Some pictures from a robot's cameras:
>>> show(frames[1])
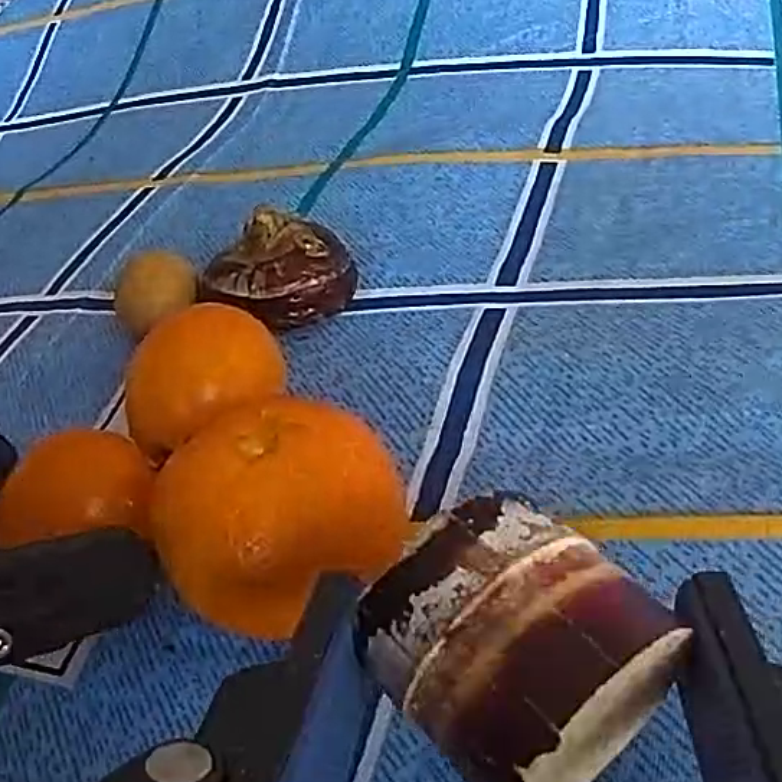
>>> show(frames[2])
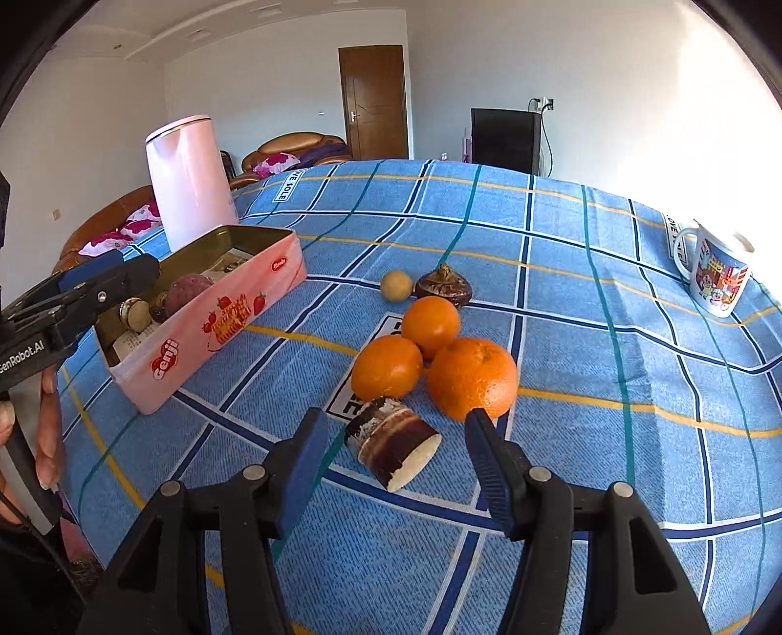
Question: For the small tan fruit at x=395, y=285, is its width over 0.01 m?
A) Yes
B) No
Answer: A)

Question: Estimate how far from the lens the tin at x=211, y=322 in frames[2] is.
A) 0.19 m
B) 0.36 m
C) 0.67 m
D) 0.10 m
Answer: A)

